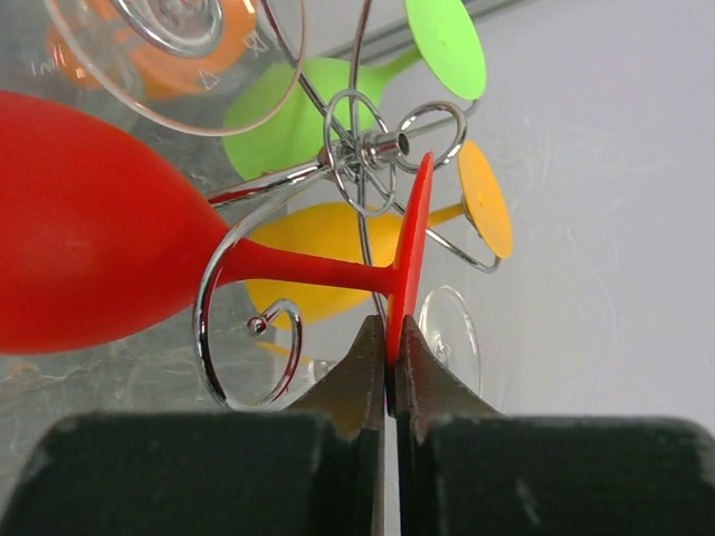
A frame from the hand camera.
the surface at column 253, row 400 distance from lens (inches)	22.1
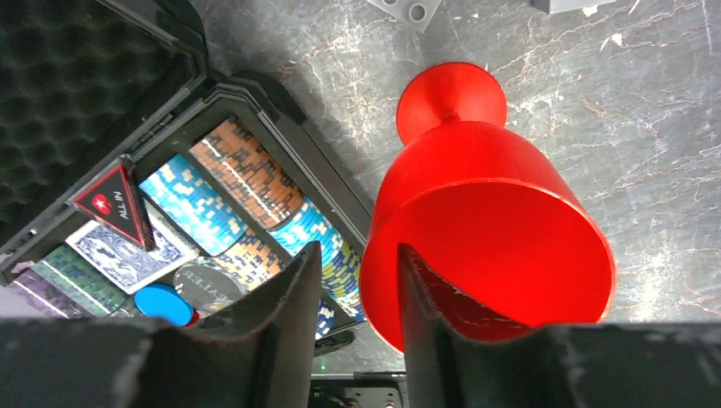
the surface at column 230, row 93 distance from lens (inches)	8.2
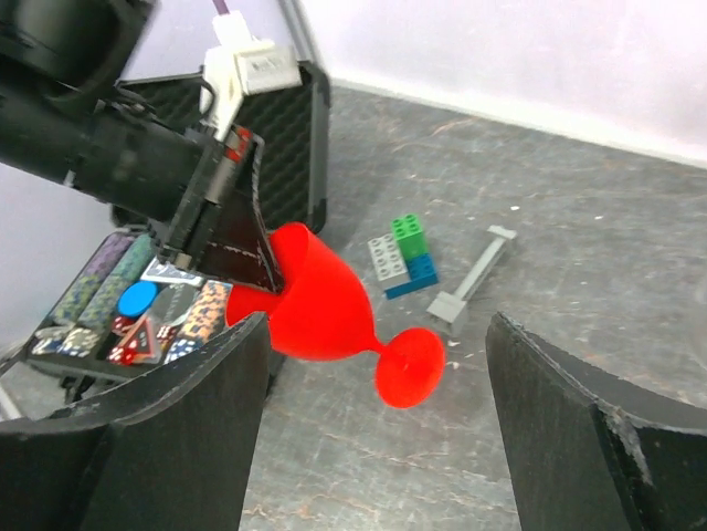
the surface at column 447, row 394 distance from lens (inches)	18.3
